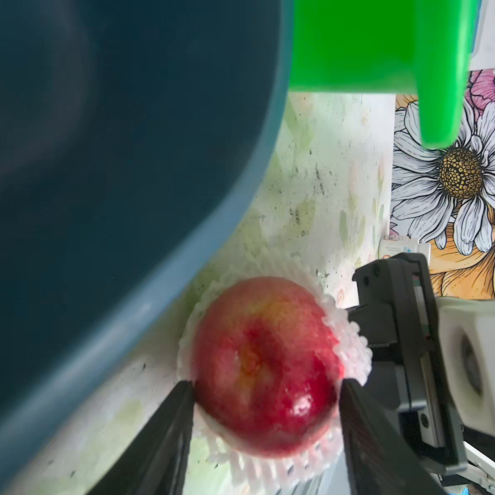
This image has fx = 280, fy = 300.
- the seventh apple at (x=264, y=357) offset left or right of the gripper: 0.002 m to the left
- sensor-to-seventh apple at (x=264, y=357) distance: 0.096 m
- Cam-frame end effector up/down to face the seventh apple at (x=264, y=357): Up
